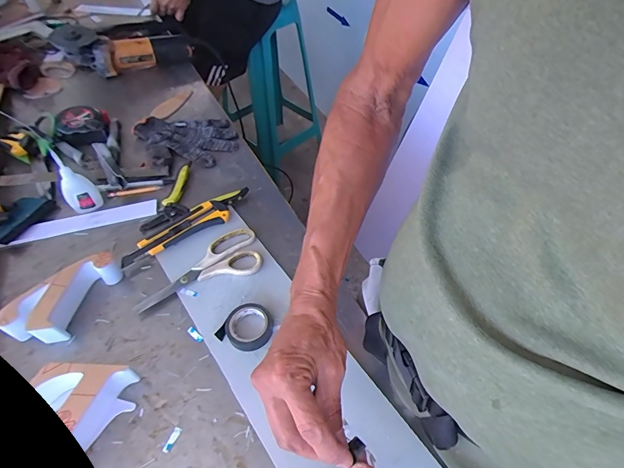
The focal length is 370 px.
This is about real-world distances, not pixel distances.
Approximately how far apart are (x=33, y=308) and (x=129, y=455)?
220 mm

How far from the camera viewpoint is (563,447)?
21.4 centimetres

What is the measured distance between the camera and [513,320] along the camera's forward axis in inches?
8.56

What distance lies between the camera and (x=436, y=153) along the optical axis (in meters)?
0.300

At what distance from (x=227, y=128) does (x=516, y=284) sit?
66.7 cm

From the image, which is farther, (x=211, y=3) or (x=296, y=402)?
(x=211, y=3)

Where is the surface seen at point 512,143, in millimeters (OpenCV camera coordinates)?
(116, -52, 204)

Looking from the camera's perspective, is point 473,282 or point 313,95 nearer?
point 473,282

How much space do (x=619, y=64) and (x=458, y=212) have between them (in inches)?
5.31

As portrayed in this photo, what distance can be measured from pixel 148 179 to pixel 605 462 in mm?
688

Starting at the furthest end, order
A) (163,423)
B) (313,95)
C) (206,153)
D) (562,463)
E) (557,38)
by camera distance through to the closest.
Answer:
(313,95)
(206,153)
(163,423)
(562,463)
(557,38)

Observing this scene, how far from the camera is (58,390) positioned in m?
0.439

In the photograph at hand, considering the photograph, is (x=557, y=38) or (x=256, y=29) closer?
(x=557, y=38)

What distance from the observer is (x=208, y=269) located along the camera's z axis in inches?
21.32

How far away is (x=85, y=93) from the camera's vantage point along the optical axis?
85.3cm

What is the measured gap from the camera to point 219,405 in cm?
43.7

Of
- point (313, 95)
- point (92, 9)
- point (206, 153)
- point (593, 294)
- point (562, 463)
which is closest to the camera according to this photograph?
point (593, 294)

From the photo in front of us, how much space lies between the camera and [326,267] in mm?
347

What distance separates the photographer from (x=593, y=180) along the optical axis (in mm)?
164

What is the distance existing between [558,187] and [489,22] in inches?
4.18

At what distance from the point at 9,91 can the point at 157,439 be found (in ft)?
2.675

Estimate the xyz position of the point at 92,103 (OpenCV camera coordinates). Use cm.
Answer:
(-47.2, -28.3, 83.6)

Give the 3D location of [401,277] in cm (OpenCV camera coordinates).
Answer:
(7.4, 3.6, 29.7)
